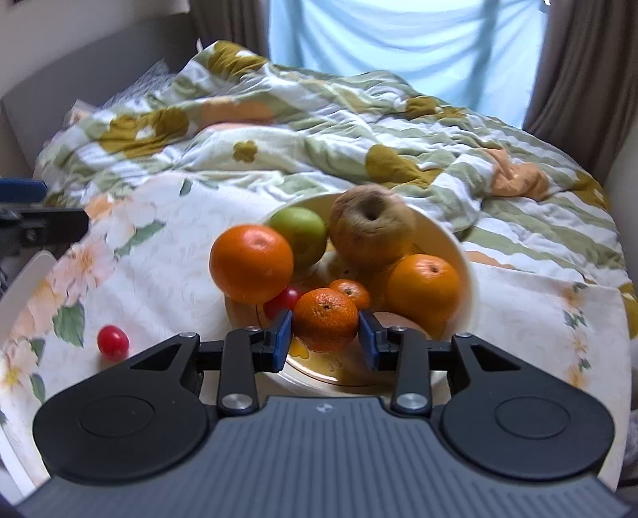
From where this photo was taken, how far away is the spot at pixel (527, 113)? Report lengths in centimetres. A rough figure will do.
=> 97 cm
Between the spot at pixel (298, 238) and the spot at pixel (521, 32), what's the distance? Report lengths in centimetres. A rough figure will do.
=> 136 cm
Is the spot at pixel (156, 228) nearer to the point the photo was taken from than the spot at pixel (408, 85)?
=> yep
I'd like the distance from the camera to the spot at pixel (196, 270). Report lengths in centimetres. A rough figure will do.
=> 26 cm
